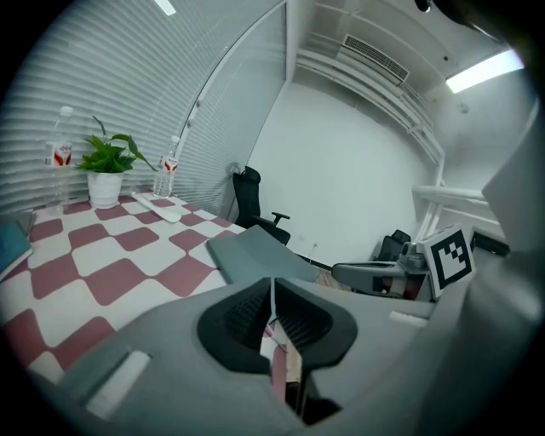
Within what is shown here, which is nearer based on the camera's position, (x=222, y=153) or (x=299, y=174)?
(x=222, y=153)

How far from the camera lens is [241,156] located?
4.332 feet

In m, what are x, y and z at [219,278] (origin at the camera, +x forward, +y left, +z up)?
(0.210, 0.095, -0.113)

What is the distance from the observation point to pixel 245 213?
139.2 cm

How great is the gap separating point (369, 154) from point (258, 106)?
1760 mm

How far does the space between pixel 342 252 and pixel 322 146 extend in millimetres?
1719

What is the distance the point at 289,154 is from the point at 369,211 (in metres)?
1.573

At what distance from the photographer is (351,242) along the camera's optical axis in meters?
1.945

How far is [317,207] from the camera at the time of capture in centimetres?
183.1

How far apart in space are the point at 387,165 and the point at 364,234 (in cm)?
124.6

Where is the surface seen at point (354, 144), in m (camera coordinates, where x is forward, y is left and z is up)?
(1.600, -1.253, 1.095)

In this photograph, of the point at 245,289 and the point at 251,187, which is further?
the point at 251,187

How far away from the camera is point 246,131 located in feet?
3.718

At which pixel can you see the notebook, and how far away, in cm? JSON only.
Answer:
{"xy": [255, 253], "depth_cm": 28.8}

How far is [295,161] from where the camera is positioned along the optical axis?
1676 millimetres

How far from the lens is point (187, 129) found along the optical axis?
47.5 centimetres

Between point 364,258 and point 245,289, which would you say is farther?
point 364,258

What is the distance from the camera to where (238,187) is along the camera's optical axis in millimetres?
1304
